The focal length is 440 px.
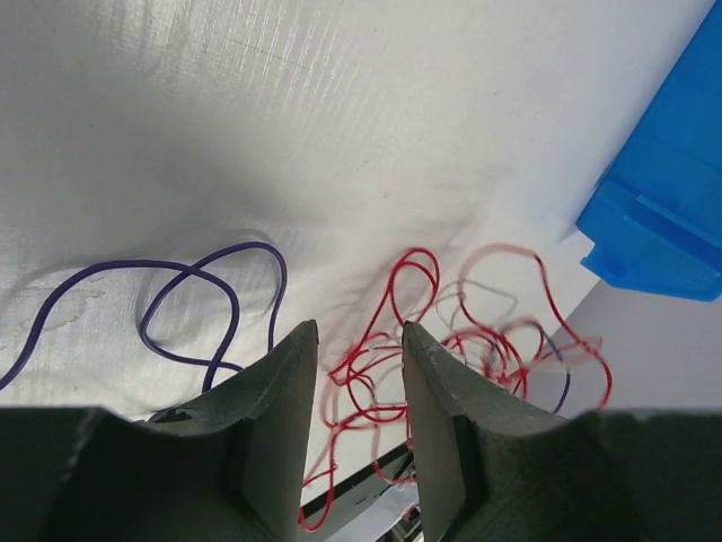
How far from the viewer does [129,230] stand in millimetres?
102

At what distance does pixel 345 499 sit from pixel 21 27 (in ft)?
1.620

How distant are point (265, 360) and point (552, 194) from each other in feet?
0.804

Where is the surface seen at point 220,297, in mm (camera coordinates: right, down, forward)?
(-45, 6, 138)

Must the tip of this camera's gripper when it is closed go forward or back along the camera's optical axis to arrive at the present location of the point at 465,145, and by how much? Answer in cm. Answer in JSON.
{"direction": "forward", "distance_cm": 2.7}

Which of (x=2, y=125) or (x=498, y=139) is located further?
(x=498, y=139)

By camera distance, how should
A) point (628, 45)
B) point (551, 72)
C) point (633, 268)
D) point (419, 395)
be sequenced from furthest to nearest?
point (633, 268) → point (628, 45) → point (551, 72) → point (419, 395)

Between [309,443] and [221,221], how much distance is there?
0.207 meters

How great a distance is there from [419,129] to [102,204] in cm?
9.9

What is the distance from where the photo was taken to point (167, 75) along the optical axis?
0.281 ft

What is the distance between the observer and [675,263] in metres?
0.320

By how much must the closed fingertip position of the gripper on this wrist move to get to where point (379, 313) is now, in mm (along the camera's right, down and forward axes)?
(10, 1, 77)

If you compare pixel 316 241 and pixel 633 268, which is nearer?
pixel 316 241

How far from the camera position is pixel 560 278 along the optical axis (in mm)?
490

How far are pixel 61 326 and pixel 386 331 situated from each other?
167 millimetres

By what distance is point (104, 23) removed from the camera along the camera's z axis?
7.4 cm

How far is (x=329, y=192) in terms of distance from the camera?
0.141 m

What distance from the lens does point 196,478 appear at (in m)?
0.051

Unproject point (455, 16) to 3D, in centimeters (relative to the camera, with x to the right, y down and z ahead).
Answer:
(2.6, -7.6, 12.7)

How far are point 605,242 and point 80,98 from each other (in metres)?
0.376

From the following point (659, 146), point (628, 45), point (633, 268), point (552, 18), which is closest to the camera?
point (552, 18)

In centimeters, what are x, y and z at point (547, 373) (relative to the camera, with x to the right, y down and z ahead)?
(35.4, 18.4, 85.1)

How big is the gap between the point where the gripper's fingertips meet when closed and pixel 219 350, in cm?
5.0

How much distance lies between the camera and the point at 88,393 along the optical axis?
12.7cm

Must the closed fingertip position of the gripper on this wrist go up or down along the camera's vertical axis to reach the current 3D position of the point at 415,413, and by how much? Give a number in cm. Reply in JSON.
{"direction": "down", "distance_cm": 1.8}

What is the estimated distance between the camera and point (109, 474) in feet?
0.120

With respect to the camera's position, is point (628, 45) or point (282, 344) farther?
point (628, 45)
